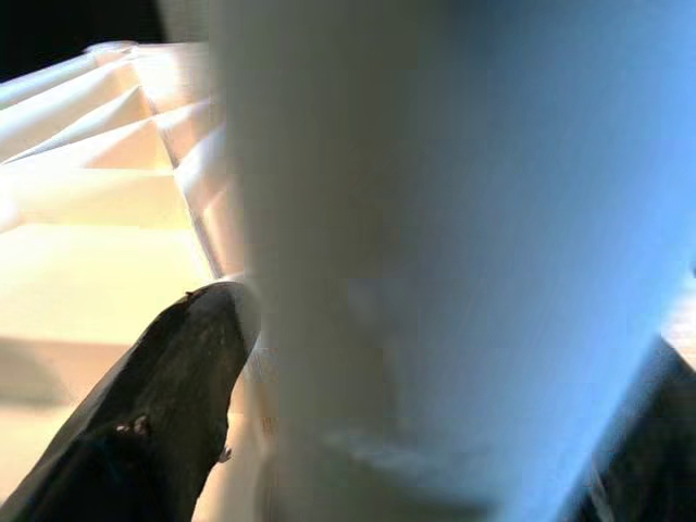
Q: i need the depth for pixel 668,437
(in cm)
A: About 6.0 cm
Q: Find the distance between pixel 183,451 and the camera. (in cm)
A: About 6.6 cm
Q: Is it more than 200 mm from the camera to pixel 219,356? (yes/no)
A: No
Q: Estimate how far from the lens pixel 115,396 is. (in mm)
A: About 61 mm
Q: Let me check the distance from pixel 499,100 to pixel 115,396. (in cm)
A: About 6.1 cm
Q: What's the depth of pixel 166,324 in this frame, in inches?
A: About 2.9 in
